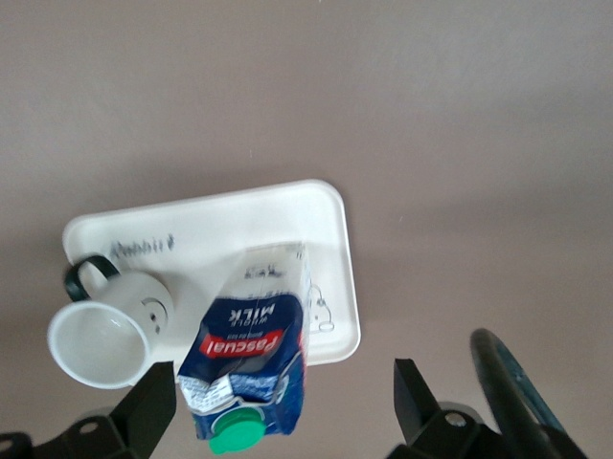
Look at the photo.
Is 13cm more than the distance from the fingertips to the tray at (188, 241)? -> No
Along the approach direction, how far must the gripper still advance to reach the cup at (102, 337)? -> Approximately 20.6cm.
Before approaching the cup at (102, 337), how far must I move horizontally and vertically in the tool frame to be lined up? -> It's 19.7cm left and 7.3cm down.
